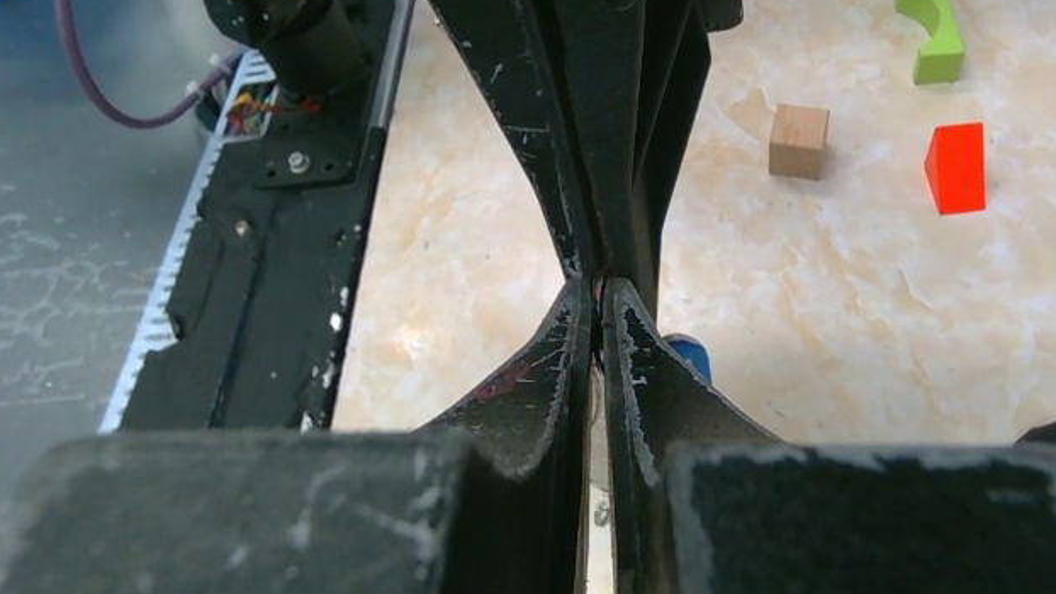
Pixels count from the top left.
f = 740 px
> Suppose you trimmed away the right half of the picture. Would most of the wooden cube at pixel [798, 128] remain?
no
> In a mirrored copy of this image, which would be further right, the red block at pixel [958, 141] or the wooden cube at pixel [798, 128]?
the wooden cube
